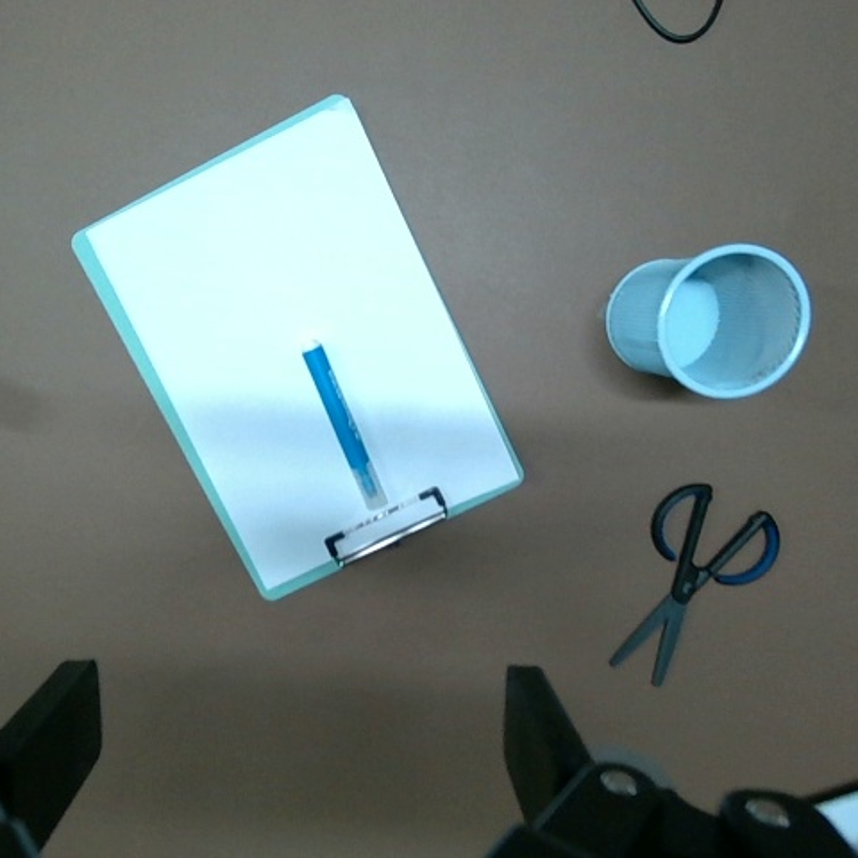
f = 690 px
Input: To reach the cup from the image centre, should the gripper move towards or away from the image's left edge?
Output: Away from.
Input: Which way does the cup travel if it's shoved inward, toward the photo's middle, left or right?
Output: Left.
